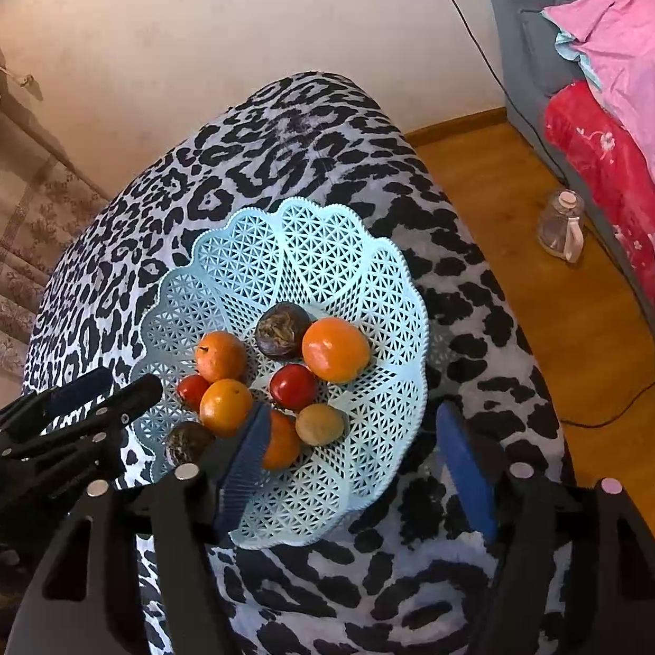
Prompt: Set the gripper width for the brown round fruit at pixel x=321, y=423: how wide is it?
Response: Around 30 mm, I'd say.

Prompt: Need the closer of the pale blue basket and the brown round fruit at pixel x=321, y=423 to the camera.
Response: The brown round fruit sits closer.

